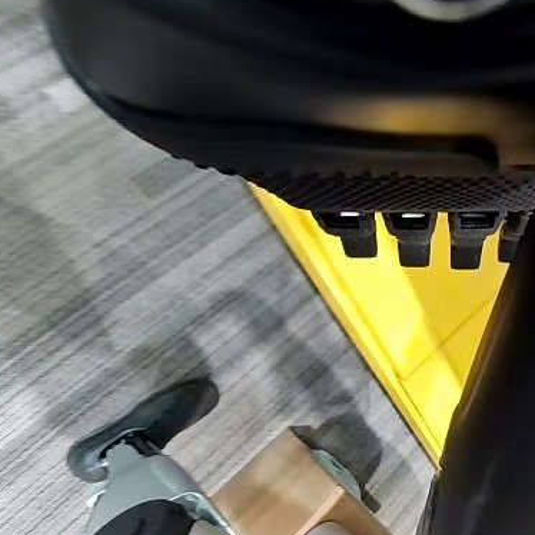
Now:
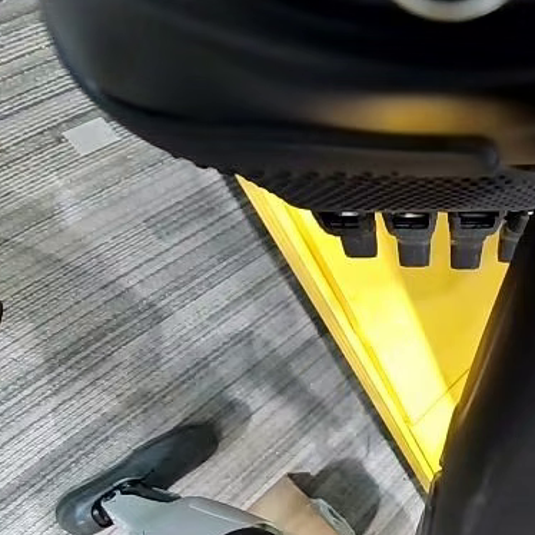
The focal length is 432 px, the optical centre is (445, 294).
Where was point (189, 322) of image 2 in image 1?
[183, 280]
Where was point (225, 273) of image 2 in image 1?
[216, 231]
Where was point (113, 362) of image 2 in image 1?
[111, 319]
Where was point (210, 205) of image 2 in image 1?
hidden
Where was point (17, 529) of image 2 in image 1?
[32, 477]
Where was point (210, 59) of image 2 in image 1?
on the gripper
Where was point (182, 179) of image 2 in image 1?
hidden
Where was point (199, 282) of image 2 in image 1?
[190, 240]
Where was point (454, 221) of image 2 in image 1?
on the gripper
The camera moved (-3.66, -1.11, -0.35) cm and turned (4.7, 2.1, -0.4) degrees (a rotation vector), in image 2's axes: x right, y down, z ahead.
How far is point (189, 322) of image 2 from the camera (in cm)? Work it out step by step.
In image 1: (183, 280)
Lens distortion: small
Corrected for the turn = (183, 280) rotated by (-4.7, -2.1, 0.4) degrees = (161, 314)
Disparity in x = 161 - 189 = -28 px
Pixels from centre = 161 - 445 = -284 px
Depth = (focal length * move right - pixels from centre * move ahead) / disparity = (432 * (-3.66) - (-284) * (-0.35)) / (-28) = (-1581.12 - 99.4) / (-28) = -1680.52 / (-28) = 60.0 cm
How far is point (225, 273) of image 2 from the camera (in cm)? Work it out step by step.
In image 1: (216, 231)
Lens distortion: small
Corrected for the turn = (216, 231) rotated by (-4.7, -2.1, 0.4) degrees = (198, 264)
Disparity in x = 198 - 225 = -27 px
Pixels from centre = 198 - 445 = -247 px
Depth = (focal length * move right - pixels from centre * move ahead) / disparity = (432 * (-3.66) - (-247) * (-0.35)) / (-27) = (-1581.12 - 86.45) / (-27) = -1667.57 / (-27) = 61.8 cm
